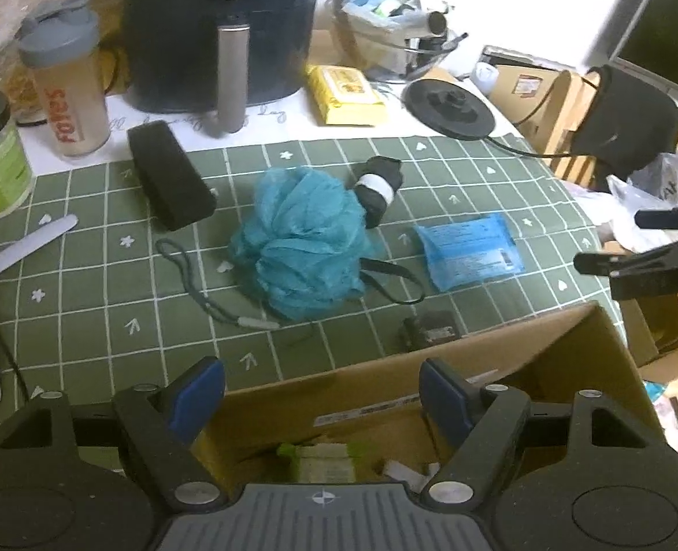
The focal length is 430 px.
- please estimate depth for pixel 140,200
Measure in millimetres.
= 430
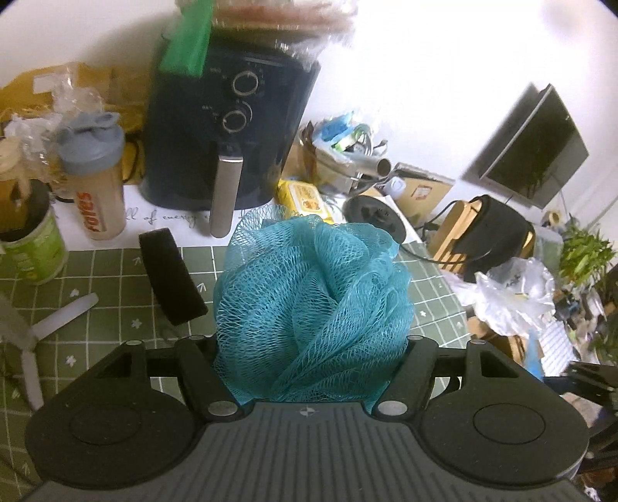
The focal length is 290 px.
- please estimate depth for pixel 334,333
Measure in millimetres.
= 85
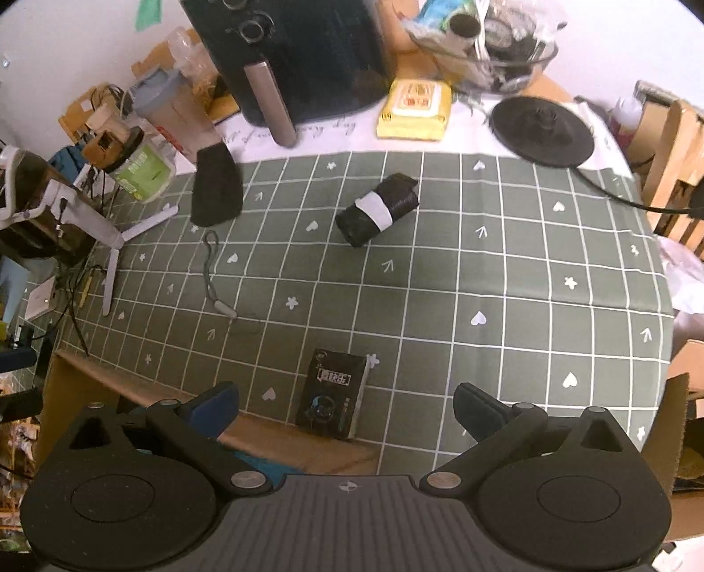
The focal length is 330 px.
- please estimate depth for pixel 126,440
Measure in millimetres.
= 59
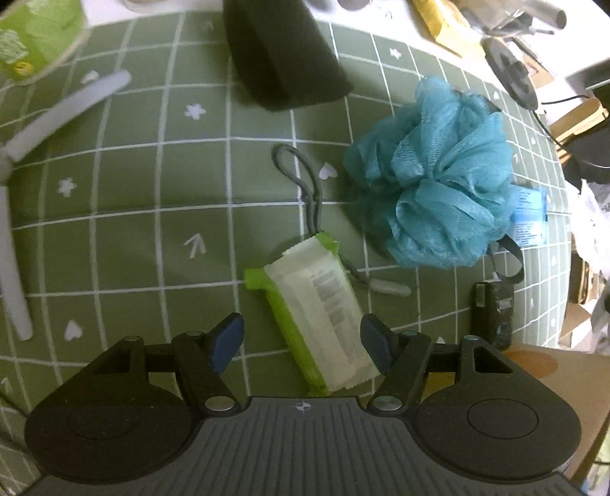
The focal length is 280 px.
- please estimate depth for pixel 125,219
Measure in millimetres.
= 159
